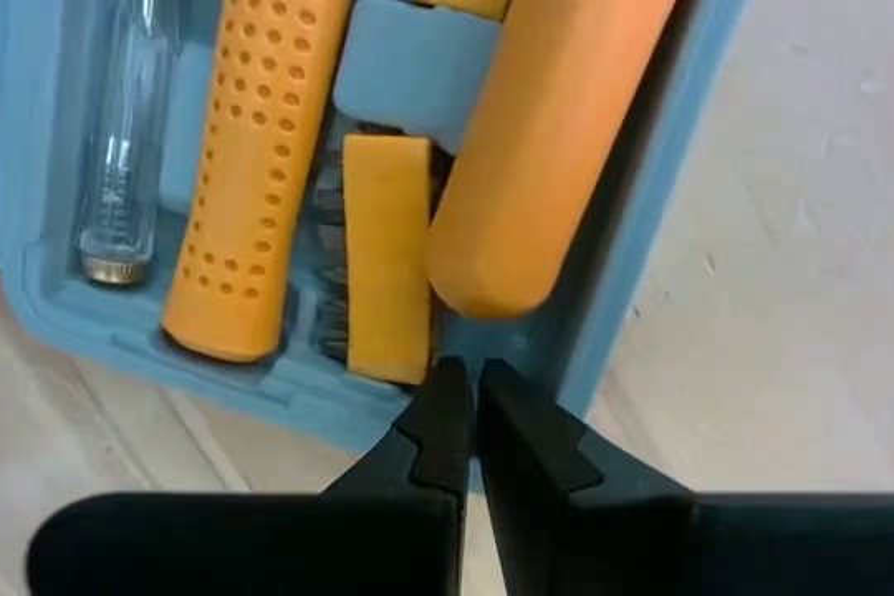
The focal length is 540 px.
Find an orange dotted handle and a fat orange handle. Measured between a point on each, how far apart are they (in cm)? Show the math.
Orange dotted handle: at (247, 166), depth ≈ 10.0 cm
Fat orange handle: at (552, 149), depth ≈ 8.3 cm
Difference in the image plane ≈ 5.3 cm
Depth difference = 10.0 - 8.3 = 1.7 cm
Distance = √(difference in the image plane² + depth difference²) = √(5.3² + 1.7²) = 5.6 cm
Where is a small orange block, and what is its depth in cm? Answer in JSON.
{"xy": [384, 257], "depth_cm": 10.2}
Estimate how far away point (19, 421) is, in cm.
15.1
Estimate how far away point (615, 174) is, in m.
0.097
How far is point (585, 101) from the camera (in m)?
0.082
